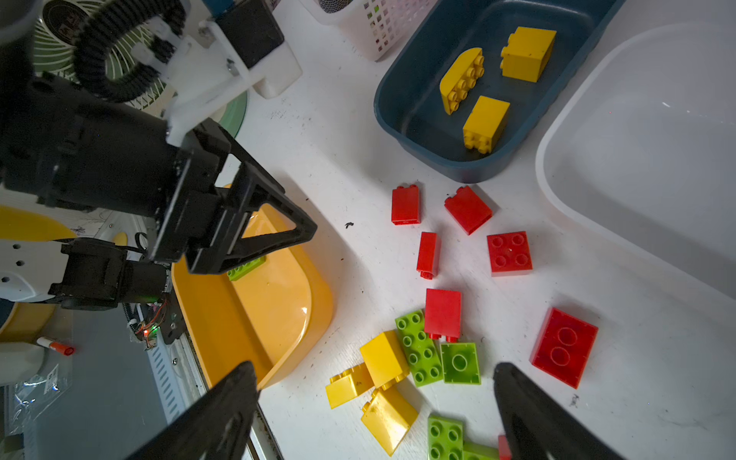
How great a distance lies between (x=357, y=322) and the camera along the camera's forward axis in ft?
0.994

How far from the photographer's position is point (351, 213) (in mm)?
342

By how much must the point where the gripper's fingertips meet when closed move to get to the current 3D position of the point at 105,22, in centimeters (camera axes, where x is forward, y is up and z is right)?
(0.5, 12.6, -10.4)

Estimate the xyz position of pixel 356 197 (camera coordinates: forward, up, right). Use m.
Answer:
(0.346, 0.040, -0.016)

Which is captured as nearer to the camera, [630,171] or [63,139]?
[63,139]

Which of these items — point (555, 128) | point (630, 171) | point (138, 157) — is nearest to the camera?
point (138, 157)

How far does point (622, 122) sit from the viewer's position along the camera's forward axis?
24.4cm

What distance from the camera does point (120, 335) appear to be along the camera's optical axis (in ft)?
1.576

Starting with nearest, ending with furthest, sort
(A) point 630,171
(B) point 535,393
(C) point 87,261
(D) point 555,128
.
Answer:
(B) point 535,393 < (D) point 555,128 < (A) point 630,171 < (C) point 87,261

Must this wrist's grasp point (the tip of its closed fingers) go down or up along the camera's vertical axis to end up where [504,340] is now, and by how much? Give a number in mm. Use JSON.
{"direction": "down", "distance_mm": 47}

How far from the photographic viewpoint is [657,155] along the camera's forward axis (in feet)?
0.747

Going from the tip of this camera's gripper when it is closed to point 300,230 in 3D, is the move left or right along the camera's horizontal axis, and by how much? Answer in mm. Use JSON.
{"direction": "left", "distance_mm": 58}

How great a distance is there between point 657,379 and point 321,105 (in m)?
0.471

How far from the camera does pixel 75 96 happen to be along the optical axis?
5.06 inches

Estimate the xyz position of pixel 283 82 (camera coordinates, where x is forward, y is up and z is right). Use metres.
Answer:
(0.159, 0.084, -0.052)

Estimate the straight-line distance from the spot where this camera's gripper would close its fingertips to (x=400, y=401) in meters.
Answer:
0.193

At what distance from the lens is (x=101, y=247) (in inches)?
14.47

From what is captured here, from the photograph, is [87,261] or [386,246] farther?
[87,261]

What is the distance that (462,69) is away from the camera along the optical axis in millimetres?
295

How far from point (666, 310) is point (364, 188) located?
30.0 cm

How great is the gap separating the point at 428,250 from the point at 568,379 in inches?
5.75

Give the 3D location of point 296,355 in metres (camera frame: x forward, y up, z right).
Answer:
(0.278, -0.127, -0.077)

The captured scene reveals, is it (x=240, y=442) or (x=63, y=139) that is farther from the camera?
(x=63, y=139)

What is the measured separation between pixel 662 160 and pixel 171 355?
0.652 m

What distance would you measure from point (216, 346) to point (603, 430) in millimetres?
389

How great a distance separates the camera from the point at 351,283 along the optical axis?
0.319m

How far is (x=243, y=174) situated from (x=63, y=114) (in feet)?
0.265
